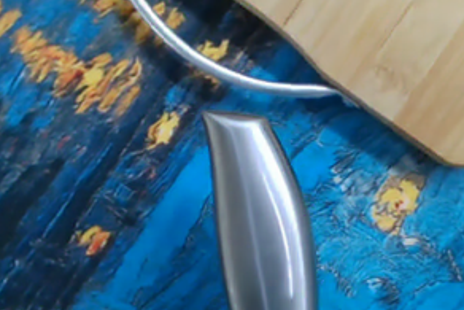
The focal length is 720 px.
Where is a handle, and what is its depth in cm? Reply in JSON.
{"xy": [264, 229], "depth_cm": 16.3}
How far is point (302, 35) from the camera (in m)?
0.27
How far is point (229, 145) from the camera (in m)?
0.17
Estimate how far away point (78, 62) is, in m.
0.29
